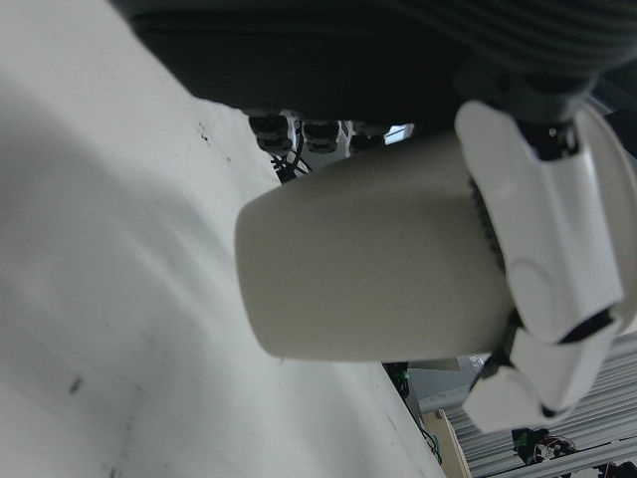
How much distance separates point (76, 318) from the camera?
0.568ft

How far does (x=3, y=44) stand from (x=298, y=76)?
173 mm

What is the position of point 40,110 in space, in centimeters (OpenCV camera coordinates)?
(-12.0, -5.4, 19.7)

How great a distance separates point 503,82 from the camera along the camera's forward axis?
7.0 centimetres

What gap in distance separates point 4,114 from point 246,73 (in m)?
0.144

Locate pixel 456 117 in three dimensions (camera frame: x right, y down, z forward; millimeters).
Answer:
(24, -21, 82)

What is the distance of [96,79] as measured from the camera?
0.820 ft

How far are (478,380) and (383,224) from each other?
0.140 feet

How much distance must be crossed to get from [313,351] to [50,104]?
0.169 m

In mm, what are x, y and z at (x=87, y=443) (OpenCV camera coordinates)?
(-80, 71, 157)

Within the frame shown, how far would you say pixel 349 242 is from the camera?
0.110 m

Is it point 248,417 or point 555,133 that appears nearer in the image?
point 555,133

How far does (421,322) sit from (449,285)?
12 millimetres

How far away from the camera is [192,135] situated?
1.154 ft

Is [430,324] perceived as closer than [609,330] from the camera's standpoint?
No

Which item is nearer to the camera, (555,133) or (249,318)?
(555,133)

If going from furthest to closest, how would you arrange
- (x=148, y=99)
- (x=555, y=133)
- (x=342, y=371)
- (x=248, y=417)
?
(x=342, y=371), (x=148, y=99), (x=248, y=417), (x=555, y=133)

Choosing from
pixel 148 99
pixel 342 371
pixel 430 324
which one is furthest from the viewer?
pixel 342 371

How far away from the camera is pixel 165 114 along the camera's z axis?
0.320 meters

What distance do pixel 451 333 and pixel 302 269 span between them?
39 mm

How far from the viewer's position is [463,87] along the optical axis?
76mm

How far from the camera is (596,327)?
8.0 cm

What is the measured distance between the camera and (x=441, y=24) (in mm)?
62
